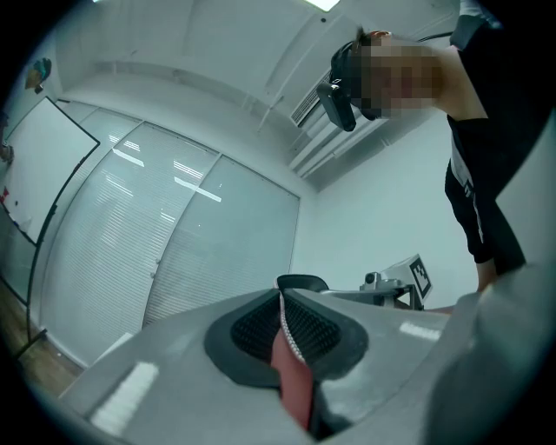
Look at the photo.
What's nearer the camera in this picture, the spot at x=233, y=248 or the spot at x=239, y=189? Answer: the spot at x=233, y=248
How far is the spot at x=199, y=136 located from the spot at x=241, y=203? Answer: 929 mm
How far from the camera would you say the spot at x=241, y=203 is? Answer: 1194 mm
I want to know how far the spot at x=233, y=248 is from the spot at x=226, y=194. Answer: 499 mm
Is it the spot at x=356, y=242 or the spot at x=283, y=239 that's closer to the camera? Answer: the spot at x=356, y=242
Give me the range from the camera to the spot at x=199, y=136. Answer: 1141 mm
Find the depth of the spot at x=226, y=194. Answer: 1143 mm
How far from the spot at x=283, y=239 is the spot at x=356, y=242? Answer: 679 mm
